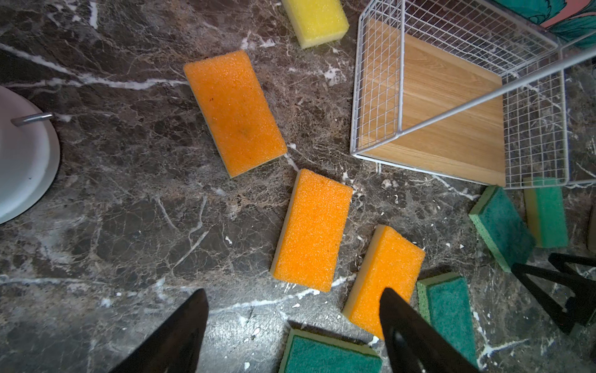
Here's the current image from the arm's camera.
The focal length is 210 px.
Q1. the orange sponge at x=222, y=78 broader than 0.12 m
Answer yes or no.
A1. No

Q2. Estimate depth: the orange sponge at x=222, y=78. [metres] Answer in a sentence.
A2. From the viewpoint of this photo, the orange sponge at x=222, y=78 is 0.221 m away.

